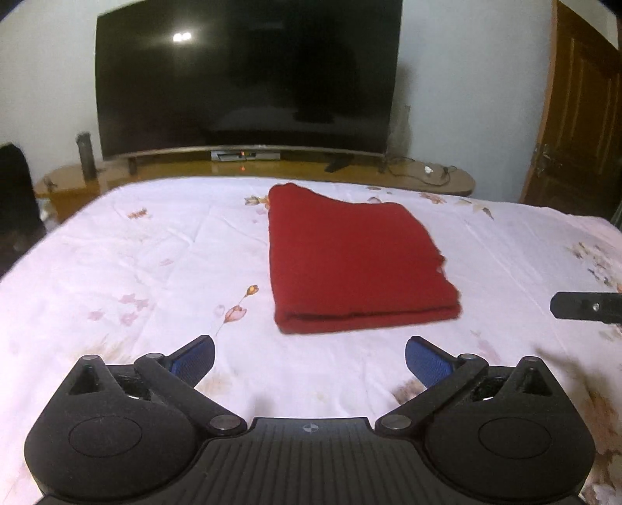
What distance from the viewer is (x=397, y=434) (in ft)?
0.190

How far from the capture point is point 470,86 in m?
1.063

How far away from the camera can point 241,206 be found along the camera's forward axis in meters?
0.553

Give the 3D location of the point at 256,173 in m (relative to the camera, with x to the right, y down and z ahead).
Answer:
(-0.185, -0.319, 0.976)

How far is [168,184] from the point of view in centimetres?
62.2

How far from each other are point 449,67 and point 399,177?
0.663m

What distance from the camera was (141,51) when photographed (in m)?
0.728

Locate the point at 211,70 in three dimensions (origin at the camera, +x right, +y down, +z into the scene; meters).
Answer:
(-0.349, -0.692, 0.828)

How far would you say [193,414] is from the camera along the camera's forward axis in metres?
0.063

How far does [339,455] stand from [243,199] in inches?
22.61

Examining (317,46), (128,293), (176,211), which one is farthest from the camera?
(317,46)

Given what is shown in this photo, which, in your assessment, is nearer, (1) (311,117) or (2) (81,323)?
(2) (81,323)

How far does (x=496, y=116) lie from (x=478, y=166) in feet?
1.011

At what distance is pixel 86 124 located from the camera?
104.6 centimetres

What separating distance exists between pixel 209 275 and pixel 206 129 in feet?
2.706

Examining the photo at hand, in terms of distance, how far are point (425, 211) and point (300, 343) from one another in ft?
1.487

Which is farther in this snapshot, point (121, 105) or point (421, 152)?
point (421, 152)

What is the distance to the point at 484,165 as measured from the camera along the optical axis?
1315 mm

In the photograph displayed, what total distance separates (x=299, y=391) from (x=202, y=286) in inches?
7.55

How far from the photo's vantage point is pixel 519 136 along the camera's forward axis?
118.5cm

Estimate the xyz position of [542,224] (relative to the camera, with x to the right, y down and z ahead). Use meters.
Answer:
(0.693, -0.124, 0.666)

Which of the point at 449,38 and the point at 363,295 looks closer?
the point at 363,295

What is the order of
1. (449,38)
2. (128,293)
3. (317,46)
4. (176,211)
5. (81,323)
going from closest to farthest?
1. (81,323)
2. (128,293)
3. (176,211)
4. (317,46)
5. (449,38)
